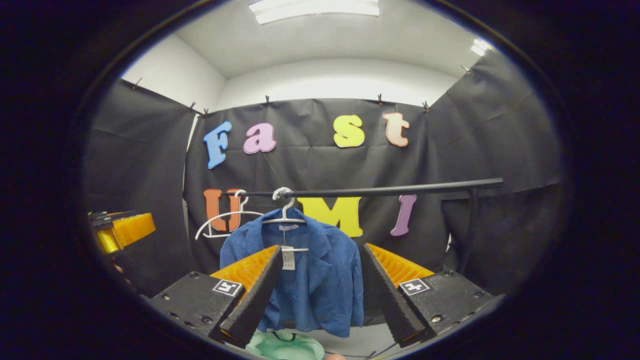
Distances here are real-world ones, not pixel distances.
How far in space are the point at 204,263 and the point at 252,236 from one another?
0.94m

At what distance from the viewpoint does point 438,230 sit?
82.7 cm

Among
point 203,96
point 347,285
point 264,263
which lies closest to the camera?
point 264,263

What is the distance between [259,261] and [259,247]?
0.28 m

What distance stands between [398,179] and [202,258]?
147.7 centimetres

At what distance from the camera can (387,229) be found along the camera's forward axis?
0.86 meters

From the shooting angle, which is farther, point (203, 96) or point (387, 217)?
point (203, 96)

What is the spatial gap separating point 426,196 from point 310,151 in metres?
0.81

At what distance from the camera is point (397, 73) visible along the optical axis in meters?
1.46

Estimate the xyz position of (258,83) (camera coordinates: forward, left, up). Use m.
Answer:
(1.476, 0.761, 1.383)

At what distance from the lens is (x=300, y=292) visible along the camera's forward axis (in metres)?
0.38

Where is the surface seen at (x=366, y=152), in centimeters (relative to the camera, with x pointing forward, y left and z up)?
(94.5, -27.9, 21.6)

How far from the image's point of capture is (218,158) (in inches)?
35.90

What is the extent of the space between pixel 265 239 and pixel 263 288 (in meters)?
0.35

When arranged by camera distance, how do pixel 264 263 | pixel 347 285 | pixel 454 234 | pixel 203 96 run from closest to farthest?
pixel 264 263 < pixel 347 285 < pixel 454 234 < pixel 203 96

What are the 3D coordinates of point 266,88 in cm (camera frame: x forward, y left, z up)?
(144.5, 62.8, 123.1)

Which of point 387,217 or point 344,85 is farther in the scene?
point 344,85

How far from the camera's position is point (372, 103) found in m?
1.03

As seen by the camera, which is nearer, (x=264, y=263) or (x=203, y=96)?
(x=264, y=263)

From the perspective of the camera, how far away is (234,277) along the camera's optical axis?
0.269ft

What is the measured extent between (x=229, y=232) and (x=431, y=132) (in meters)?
1.64

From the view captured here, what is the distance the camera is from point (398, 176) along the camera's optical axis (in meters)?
0.92

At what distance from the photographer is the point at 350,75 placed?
1.43 metres
